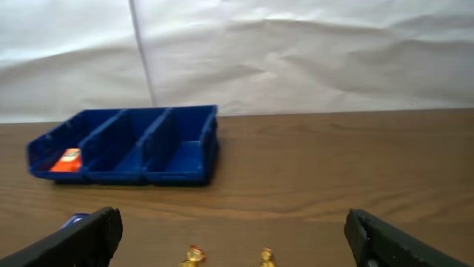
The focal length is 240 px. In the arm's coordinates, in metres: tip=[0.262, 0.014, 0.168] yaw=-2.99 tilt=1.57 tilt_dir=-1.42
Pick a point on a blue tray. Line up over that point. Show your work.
Blue tray: at (145, 145)
Spot straight below the gripper: below the image
Error right in the image ≈ -0.157 m
Error up in the image ≈ 0.254 m
Image right, in the arm's axes = (cos(yaw), sin(yaw)) = (cos(-2.99), sin(-2.99)) = (-0.989, -0.151)
Image up, in the arm's axes = (-sin(yaw), cos(yaw)) = (0.151, -0.989)
Move = error right · image right + error up · image up = -0.157 · (-0.989, -0.151) + 0.254 · (0.151, -0.989) = (0.194, -0.227) m
New position = tip + move = (0.262, 0.014) + (0.194, -0.227) = (0.456, -0.213) m
Distance to move = √(0.194² + (-0.227)²) = 0.299 m
Lined up before the move (within 0.02 m)? 0.299 ≥ 0.02, so no
